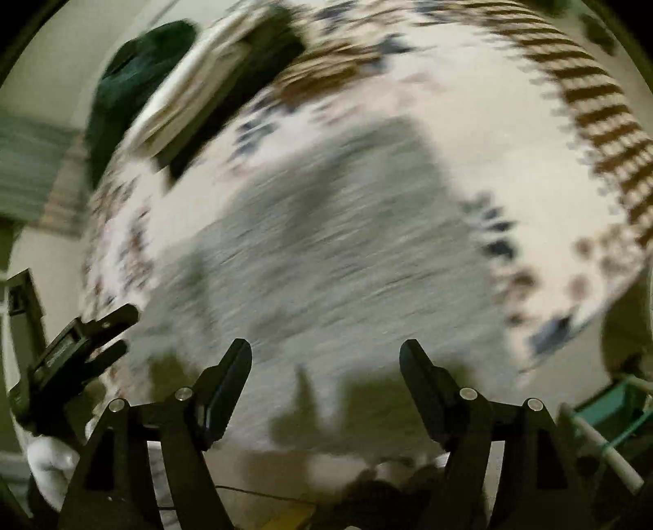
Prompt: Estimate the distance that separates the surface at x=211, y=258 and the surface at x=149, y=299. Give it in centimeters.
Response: approx. 23.7 centimetres

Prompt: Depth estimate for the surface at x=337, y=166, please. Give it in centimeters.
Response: approx. 26.0 centimetres

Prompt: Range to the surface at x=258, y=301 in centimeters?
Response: approx. 30.4 centimetres

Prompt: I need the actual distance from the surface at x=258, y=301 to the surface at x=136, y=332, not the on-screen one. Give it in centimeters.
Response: approx. 42.0 centimetres

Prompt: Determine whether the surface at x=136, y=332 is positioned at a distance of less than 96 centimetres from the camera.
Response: yes

